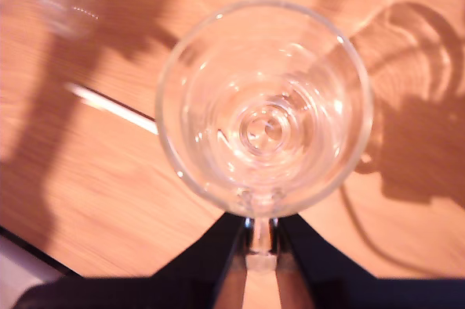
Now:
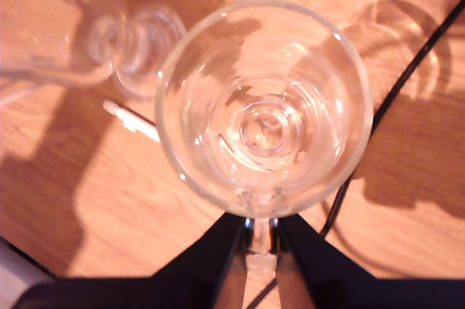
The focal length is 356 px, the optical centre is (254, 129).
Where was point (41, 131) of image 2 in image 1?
[20, 118]
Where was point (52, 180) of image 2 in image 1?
[31, 161]
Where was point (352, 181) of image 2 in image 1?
hidden
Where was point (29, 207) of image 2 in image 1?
[12, 189]
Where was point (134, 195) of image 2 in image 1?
[103, 167]
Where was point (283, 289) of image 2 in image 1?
on the gripper
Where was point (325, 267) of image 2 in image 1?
on the gripper
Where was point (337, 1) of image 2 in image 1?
out of view
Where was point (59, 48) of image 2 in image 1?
[33, 43]
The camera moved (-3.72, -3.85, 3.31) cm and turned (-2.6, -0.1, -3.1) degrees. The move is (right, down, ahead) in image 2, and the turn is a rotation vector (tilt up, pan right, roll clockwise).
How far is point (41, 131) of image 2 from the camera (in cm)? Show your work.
Match in image 1: (20, 118)
Lens distortion: small
With the camera's turn undone = (20, 118) rotated by (2.6, 0.1, 3.1) degrees = (22, 89)
Parallax in y = 89 - 131 = -42 px
Pixels from centre = 89 - 129 = -40 px
Depth = (focal length * move down - pixels from centre * move ahead) / parallax = (356 * (-3.85) - (-40) * 3.31) / (-42) = (-1370.6 - (-132.4)) / (-42) = -1238.2 / (-42) = 29.5 cm
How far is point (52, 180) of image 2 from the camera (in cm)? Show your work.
Match in image 1: (31, 161)
Lens distortion: small
With the camera's turn undone = (31, 161) rotated by (2.6, 0.1, 3.1) degrees = (31, 133)
Parallax in y = 133 - 180 = -47 px
Pixels from centre = 133 - 129 = 4 px
Depth = (focal length * move down - pixels from centre * move ahead) / parallax = (356 * (-3.85) - 4 * 3.31) / (-47) = (-1370.6 - 13.24) / (-47) = -1383.84 / (-47) = 29.4 cm
